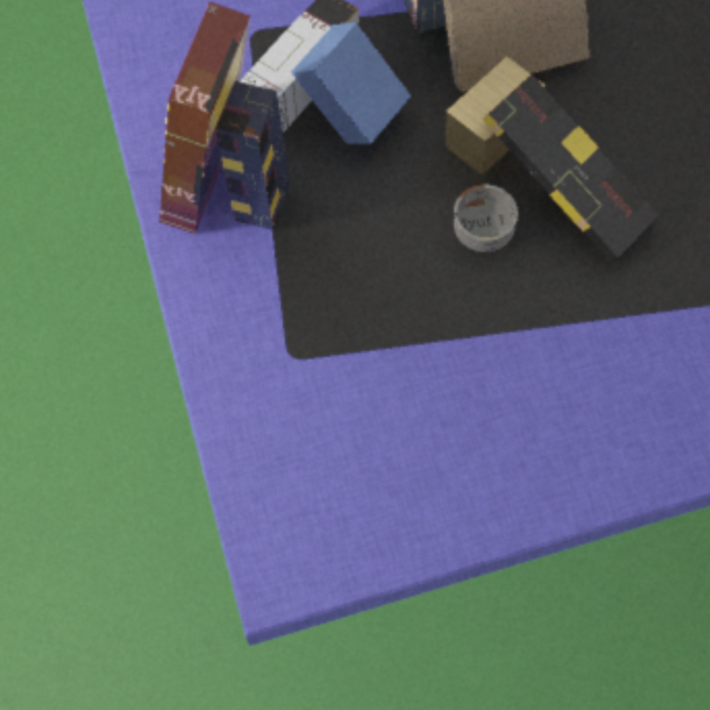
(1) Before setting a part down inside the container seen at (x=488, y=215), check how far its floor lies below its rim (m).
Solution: 0.016
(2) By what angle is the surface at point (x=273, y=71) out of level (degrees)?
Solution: 0
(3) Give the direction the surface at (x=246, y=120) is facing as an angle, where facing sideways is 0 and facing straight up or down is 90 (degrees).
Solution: 90
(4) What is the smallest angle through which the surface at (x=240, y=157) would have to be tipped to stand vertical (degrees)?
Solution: 0
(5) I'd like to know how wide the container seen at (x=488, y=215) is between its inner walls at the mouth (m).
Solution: 0.043
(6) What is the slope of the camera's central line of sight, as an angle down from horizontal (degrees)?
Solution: 66
